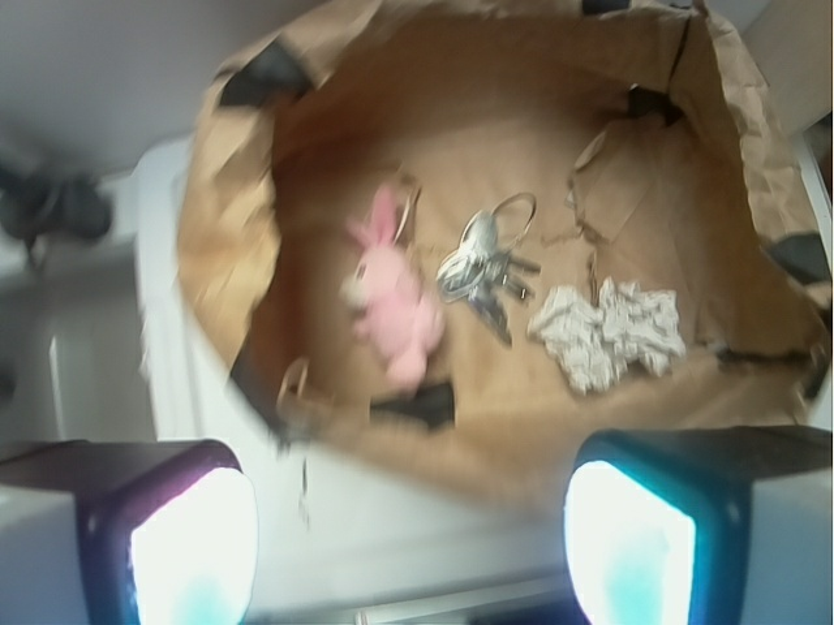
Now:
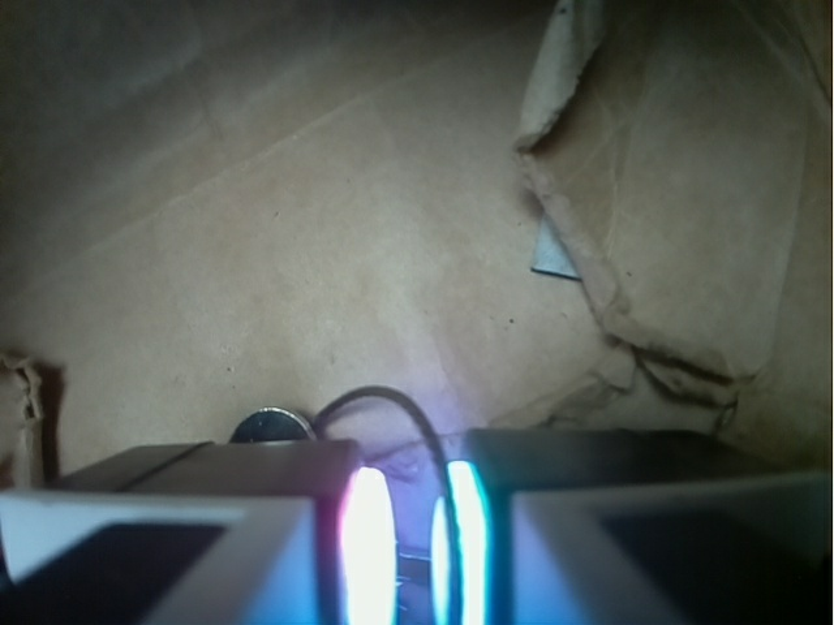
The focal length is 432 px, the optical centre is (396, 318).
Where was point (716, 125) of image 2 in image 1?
[624, 179]
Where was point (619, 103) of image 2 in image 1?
[601, 165]
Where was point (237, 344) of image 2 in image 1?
[478, 198]
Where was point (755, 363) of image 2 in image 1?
[611, 240]
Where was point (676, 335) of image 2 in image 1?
[594, 228]
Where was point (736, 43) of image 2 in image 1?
[641, 157]
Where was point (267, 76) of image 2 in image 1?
[505, 121]
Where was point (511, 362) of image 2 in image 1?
[551, 223]
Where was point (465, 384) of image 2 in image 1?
[538, 225]
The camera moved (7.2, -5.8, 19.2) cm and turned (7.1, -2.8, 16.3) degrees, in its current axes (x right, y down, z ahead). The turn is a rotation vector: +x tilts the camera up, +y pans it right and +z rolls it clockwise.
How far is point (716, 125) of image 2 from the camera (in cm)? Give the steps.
Match in image 1: (624, 179)
Lens distortion: too large to triangulate
Depth ≈ 6.7 cm
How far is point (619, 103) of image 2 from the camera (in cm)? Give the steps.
Match in image 1: (601, 165)
Lens distortion: too large to triangulate
Depth ≈ 6.9 cm
